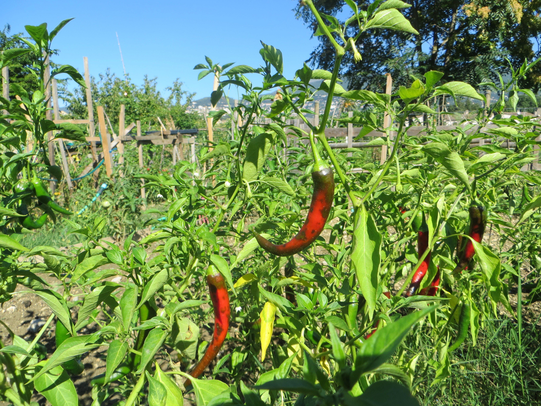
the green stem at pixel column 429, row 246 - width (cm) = 0.6
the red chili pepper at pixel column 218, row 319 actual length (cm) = 13.5
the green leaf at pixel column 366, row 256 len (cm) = 10.3
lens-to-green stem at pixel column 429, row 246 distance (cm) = 58.0
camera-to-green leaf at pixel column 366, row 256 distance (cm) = 44.1
